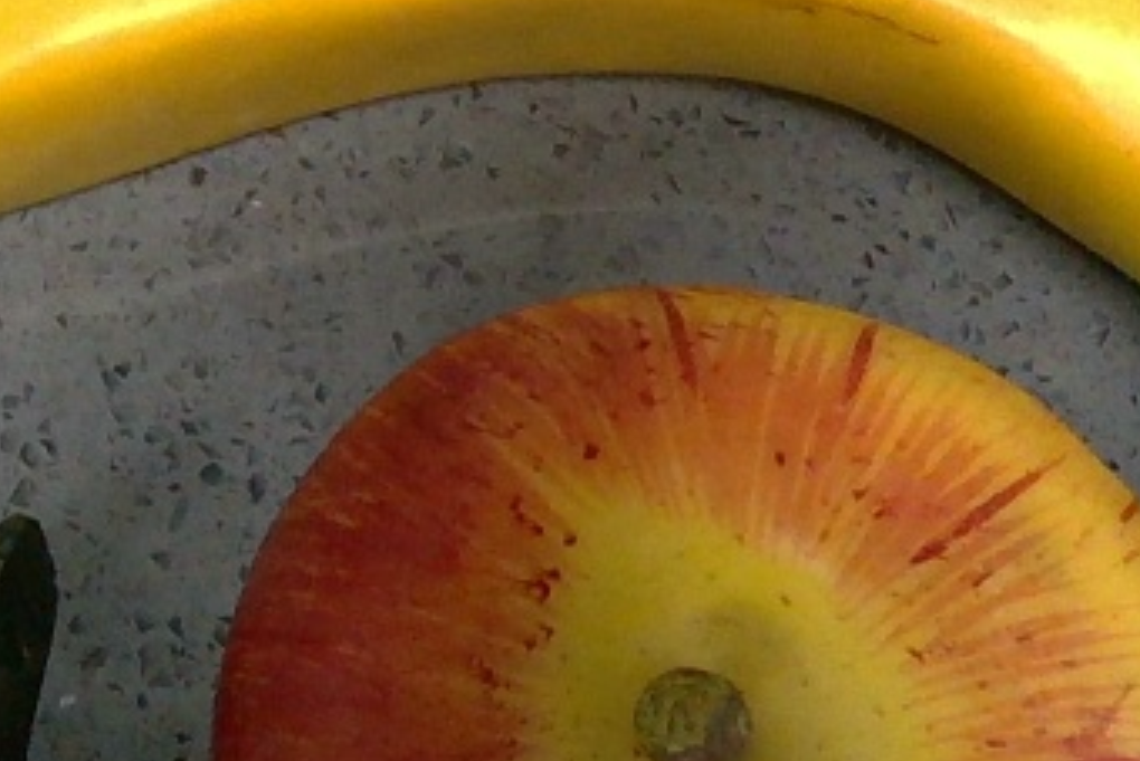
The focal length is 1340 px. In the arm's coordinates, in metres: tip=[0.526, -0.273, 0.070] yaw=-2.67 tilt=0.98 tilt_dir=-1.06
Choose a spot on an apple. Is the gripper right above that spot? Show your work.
Apple: at (712, 672)
Where the gripper would land: (585, 539)
Gap right in the image ~ 0.006 m
Gap up in the image ~ -0.012 m
Image right, in the arm's axes = (cos(yaw), sin(yaw)) = (cos(-2.67), sin(-2.67)) = (-0.891, -0.454)
Image up, in the arm's axes = (-sin(yaw), cos(yaw)) = (0.454, -0.891)
Move = gap right * image right + gap up * image up = 0.006 * (-0.891, -0.454) + (-0.012) * (0.454, -0.891) = (-0.011, 0.008) m
New position = tip + move = (0.526, -0.273) + (-0.011, 0.008) = (0.515, -0.265) m
Length of the move = sqrt((-0.011)**2 + 0.008**2) = 0.014 m
Lined up (within 0.02 m)? 0.014 < 0.02, so yes
